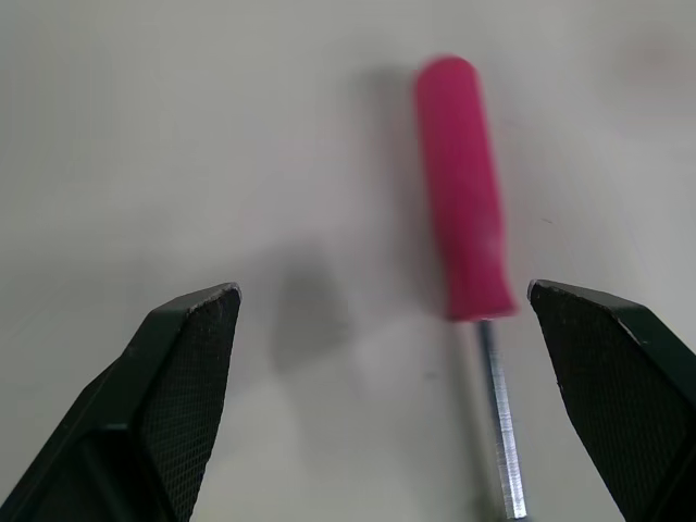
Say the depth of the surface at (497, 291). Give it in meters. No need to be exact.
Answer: Approximately 0.13 meters
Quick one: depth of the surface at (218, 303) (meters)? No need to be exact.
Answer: Approximately 0.09 meters
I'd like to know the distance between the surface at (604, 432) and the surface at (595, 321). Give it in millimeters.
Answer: Approximately 19 millimeters
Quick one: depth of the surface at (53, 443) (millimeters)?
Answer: Approximately 56 millimeters
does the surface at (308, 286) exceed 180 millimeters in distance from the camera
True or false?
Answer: False
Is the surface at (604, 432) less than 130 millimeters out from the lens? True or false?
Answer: True
